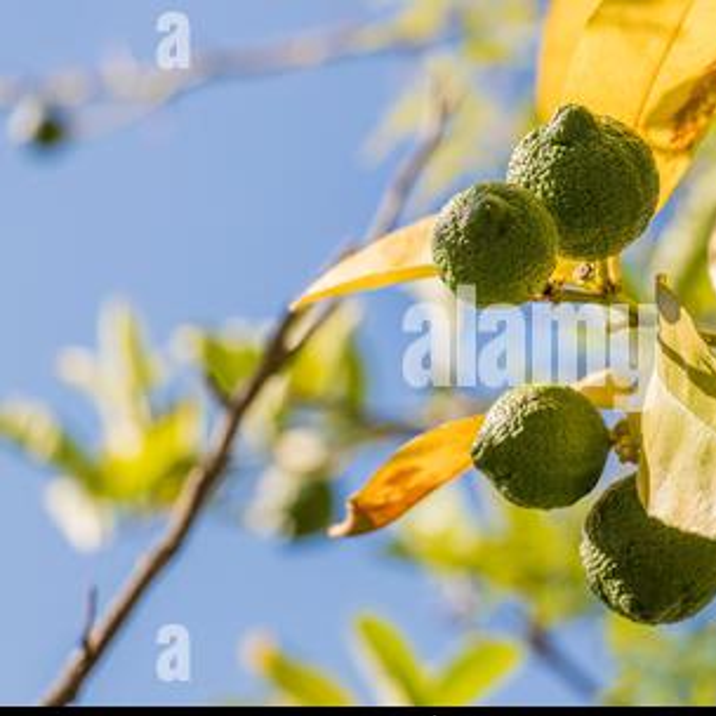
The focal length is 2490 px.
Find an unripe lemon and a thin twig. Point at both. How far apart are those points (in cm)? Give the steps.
Unripe lemon: pixel (589, 180), depth ≈ 69.1 cm
Thin twig: pixel (213, 467), depth ≈ 84.8 cm
Offset across the image ≈ 15.1 cm
Depth offset = 84.8 - 69.1 = 15.7 cm
Total distance = sqrt(offset across the image^2 + depth offset^2) = sqrt(15.1^2 + 15.7^2) = 21.8 cm
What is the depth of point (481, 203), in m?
0.673
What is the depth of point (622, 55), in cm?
74.0
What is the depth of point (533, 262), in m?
0.678
